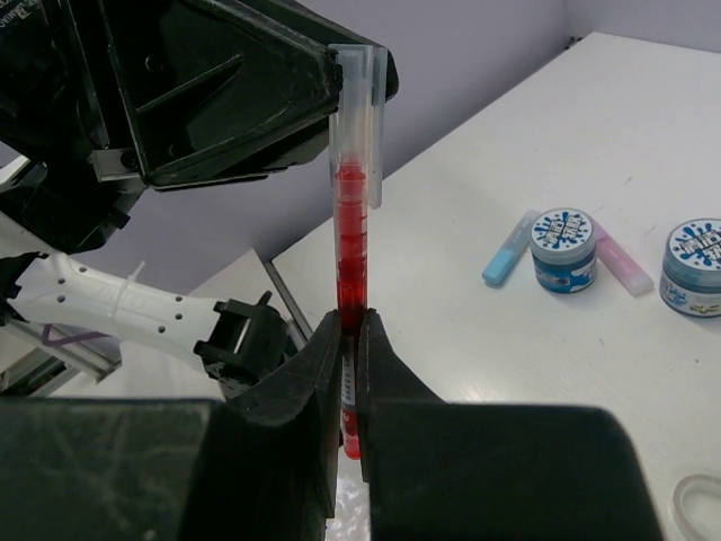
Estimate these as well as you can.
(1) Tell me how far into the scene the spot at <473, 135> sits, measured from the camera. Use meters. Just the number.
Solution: 0.72
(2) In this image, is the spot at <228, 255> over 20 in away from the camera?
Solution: yes
